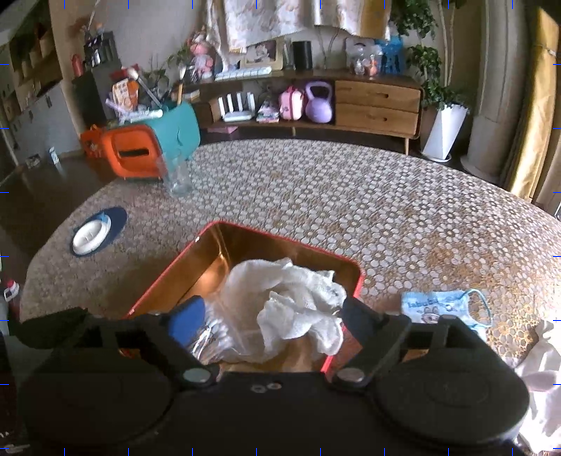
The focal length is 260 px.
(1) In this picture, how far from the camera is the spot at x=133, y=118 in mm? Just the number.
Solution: 428
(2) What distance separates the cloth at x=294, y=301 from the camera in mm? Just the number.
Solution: 209
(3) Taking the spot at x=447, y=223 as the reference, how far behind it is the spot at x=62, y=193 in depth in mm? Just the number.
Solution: 1444
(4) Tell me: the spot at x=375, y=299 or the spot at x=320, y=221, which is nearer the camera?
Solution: spot at x=375, y=299
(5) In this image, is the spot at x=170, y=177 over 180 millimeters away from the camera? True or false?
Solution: True
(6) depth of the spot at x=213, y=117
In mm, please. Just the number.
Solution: 1681
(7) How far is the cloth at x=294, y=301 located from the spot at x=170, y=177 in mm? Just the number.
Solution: 346
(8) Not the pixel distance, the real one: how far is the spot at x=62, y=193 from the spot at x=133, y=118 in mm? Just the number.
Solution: 2174
